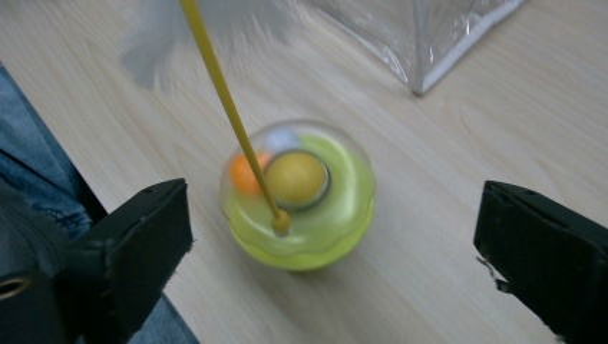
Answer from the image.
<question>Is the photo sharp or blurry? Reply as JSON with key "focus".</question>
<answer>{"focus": "blurry"}</answer>
<question>Find the depth of the surface at (172, 78). (in m) Just the number.</question>
<answer>0.269</answer>
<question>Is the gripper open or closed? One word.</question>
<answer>Open</answer>
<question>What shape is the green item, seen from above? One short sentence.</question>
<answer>It is round.</answer>
<question>From the camera, how far is the blue-jeaned leg near (36, 178), in m? Just the number.</question>
<answer>0.264</answer>
